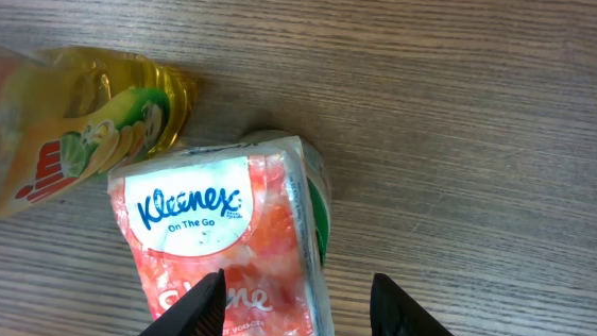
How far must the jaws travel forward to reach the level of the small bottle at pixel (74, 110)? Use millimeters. To be level with the small bottle at pixel (74, 110), the gripper must still advance 41 millimeters.
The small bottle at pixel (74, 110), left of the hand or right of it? To reach the small bottle at pixel (74, 110), the hand has to go left.
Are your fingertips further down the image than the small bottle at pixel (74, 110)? Yes.
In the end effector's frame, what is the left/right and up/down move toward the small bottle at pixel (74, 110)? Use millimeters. To line the gripper up with the small bottle at pixel (74, 110) in its own frame, it should move 75 millimeters left and 40 millimeters up.
